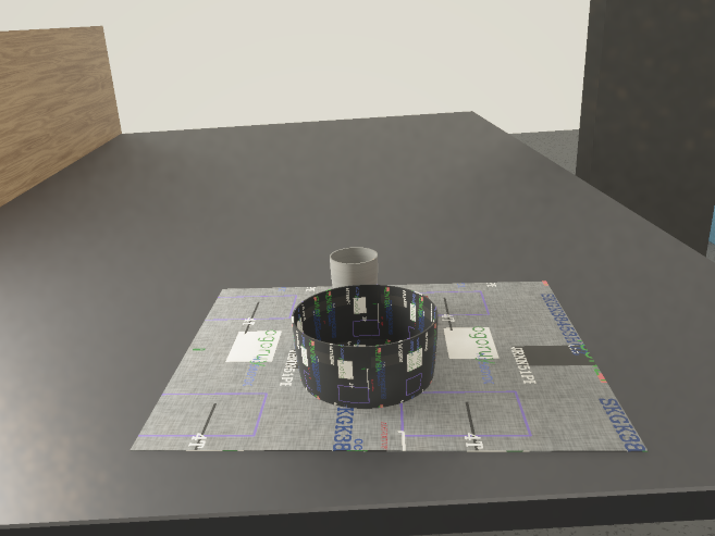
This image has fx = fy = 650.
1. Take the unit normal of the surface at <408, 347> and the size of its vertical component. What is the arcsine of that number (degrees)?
about 0°
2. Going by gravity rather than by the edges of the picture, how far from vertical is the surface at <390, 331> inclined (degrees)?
about 6°
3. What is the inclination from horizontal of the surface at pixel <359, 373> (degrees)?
about 88°
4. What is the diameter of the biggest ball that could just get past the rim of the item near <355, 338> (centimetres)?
about 13 cm
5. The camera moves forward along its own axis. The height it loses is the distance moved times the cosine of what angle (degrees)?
about 69°
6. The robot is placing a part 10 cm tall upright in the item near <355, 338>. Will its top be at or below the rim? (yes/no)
no
